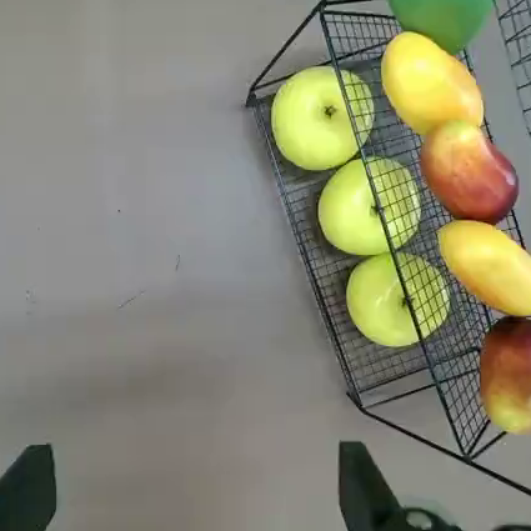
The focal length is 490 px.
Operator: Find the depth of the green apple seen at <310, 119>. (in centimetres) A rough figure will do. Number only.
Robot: 50
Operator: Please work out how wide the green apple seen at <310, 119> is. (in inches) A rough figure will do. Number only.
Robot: 4
